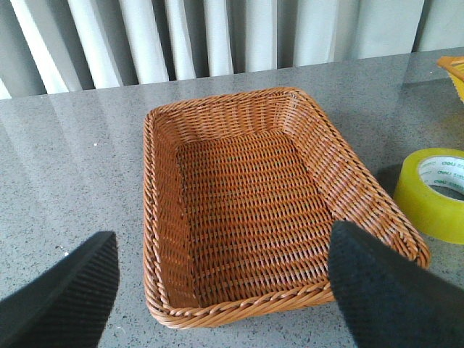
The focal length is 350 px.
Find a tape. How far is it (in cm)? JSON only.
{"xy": [433, 213], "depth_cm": 37.9}
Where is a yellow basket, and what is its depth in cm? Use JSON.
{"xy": [453, 64], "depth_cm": 56.6}
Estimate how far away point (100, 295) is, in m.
0.092
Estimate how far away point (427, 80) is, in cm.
67.3
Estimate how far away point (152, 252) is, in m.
0.316
